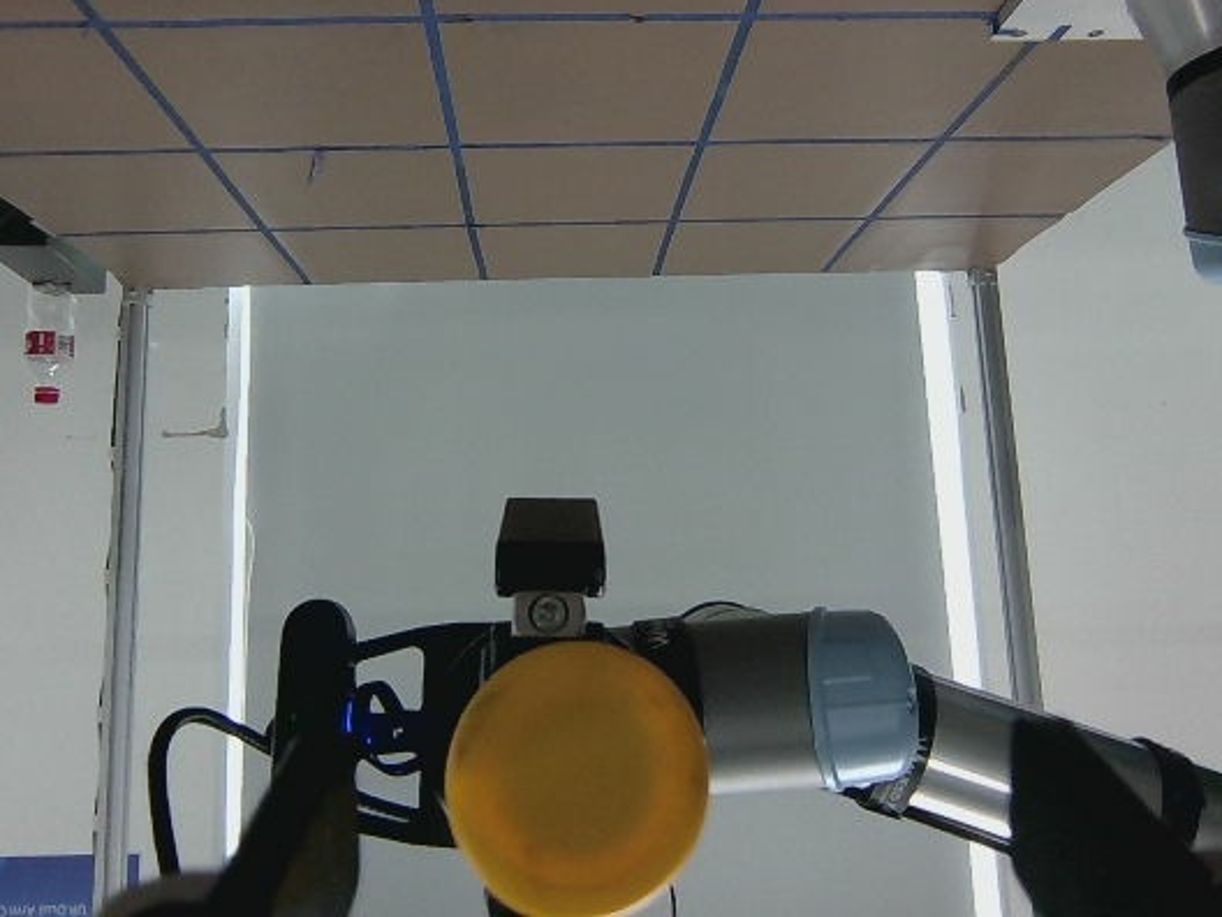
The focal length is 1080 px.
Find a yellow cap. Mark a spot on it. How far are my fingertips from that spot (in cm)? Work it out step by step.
Where the fingertips would meet: at (676, 749), depth ≈ 16.0 cm
Yellow cap: at (579, 772), depth ≈ 17.1 cm
Forward = object depth - fingertip depth = 17.1 - 16.0 = 1.1 cm
Right of the fingertips ≈ -1.5 cm
Down from the fingertips ≈ 0.8 cm
Distance = sqrt(forward^2 + right^2 + down^2) = sqrt(1.1^2 + (-1.5)^2 + 0.8^2) = 2.0 cm
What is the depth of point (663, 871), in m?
0.166
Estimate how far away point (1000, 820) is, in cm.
56.8
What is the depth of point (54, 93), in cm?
89.0
